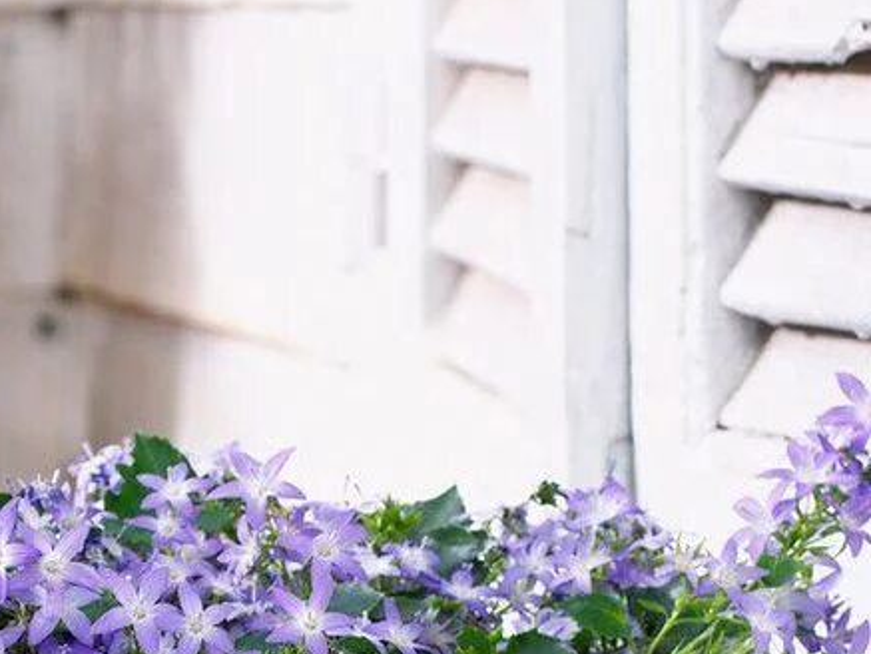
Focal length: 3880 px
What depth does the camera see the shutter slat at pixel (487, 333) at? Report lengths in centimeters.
That's 119.8 centimeters.
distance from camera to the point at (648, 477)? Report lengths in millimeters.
The point at (648, 477) sits about 1072 millimeters away.
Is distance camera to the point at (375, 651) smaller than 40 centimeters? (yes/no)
no
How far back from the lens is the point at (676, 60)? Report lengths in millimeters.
That's 1026 millimeters.
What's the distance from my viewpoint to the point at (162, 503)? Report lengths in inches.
35.3 inches, roughly.
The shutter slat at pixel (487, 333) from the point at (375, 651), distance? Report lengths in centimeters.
I'd say 35.0 centimeters.
